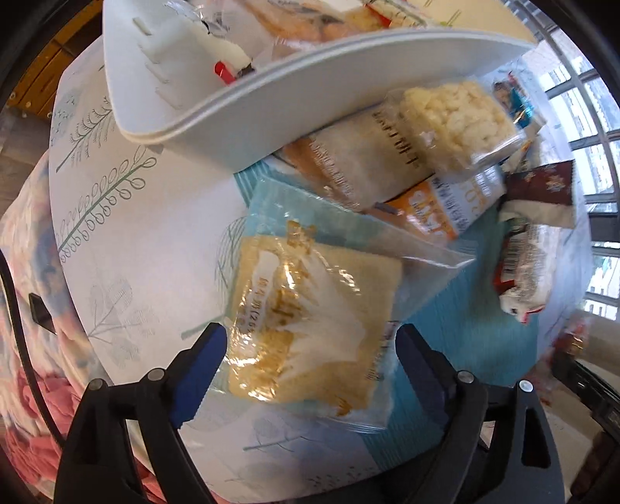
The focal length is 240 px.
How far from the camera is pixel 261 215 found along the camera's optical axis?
14.1cm

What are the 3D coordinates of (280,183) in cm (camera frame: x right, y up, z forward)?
(-1.7, 4.8, 13.9)

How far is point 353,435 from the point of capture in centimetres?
16.6

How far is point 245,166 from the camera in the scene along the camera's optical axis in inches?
5.12

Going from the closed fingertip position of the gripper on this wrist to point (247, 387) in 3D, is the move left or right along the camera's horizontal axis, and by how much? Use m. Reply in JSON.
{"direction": "left", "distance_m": 0.038}

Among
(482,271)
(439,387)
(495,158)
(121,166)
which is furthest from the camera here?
(482,271)

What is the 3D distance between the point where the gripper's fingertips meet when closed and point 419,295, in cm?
8.1

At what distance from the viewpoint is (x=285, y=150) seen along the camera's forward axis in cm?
13.2

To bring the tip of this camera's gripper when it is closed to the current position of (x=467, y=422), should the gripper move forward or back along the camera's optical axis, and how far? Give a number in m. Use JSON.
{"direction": "back", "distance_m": 0.085}

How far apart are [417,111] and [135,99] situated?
14.0 cm

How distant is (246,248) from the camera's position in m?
0.127

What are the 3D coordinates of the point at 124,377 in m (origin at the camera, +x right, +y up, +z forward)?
(-0.167, -0.104, 0.150)

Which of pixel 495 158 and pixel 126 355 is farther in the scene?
pixel 126 355

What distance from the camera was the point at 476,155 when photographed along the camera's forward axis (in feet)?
0.323

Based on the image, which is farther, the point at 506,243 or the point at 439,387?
the point at 506,243

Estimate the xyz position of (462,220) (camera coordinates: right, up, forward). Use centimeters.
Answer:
(10.1, 2.8, 13.1)

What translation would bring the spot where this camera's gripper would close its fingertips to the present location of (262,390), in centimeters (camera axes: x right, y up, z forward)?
(-2.8, -4.5, 0.2)

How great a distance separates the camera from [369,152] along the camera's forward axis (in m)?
0.128

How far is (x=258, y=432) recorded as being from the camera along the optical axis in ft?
0.527

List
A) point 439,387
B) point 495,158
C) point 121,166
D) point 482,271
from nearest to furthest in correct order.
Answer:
point 439,387 → point 495,158 → point 121,166 → point 482,271

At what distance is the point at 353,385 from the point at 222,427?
0.409 feet

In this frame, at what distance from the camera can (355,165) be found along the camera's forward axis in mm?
129

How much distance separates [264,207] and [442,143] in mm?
110

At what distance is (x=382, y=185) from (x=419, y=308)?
89mm

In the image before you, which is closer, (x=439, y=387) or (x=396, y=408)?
(x=439, y=387)

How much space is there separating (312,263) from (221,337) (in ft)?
0.187

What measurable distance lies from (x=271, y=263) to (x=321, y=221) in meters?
0.036
